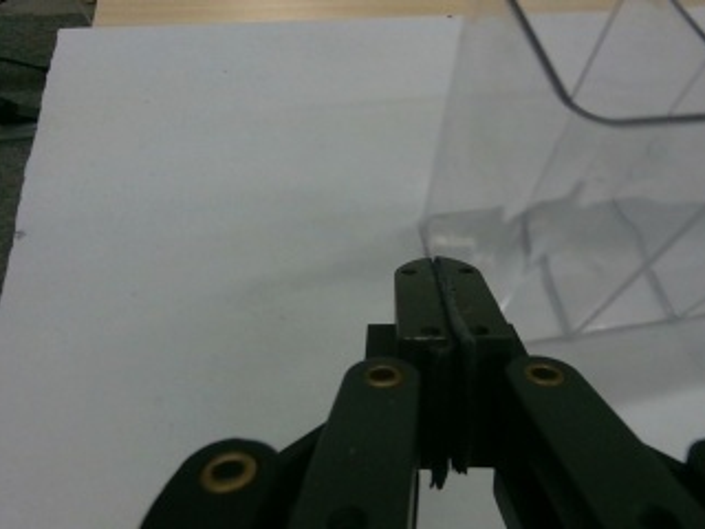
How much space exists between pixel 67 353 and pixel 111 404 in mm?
23

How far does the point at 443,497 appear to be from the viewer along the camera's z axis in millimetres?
134

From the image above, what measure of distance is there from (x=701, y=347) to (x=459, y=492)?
0.344ft

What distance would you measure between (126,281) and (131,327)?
0.059ft

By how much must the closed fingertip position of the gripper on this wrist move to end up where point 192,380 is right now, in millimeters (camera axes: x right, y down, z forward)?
(-69, 28, 40)

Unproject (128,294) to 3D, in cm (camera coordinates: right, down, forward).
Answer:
(-7.5, 1.0, 16.7)

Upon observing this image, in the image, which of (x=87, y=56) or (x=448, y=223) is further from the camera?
(x=87, y=56)

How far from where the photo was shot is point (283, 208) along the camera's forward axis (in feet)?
0.618

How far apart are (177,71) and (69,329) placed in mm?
131

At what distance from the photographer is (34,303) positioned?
0.165m

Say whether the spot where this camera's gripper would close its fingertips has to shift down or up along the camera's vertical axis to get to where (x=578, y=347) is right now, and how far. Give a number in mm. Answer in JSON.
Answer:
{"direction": "down", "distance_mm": 21}

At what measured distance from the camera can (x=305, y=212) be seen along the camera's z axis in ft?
0.616

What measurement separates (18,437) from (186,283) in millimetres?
63

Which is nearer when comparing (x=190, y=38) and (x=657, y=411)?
(x=657, y=411)

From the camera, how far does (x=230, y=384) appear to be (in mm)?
151

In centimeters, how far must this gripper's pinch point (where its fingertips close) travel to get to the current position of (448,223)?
5.8

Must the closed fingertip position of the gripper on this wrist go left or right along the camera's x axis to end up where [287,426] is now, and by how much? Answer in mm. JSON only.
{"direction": "left", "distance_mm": 39}

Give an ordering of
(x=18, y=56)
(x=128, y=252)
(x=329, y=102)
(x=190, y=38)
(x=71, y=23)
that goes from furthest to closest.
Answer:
(x=71, y=23), (x=18, y=56), (x=190, y=38), (x=329, y=102), (x=128, y=252)

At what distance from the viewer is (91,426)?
0.144 meters

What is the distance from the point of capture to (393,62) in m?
0.240

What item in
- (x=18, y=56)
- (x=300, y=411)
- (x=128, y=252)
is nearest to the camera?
(x=300, y=411)

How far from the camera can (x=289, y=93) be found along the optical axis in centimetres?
22.4

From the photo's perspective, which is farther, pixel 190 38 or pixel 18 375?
pixel 190 38

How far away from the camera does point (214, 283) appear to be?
170 mm

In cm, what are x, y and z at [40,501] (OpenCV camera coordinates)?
(-8.2, 6.3, 13.4)

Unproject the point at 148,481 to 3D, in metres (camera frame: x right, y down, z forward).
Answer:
(-0.056, 0.060, 0.136)
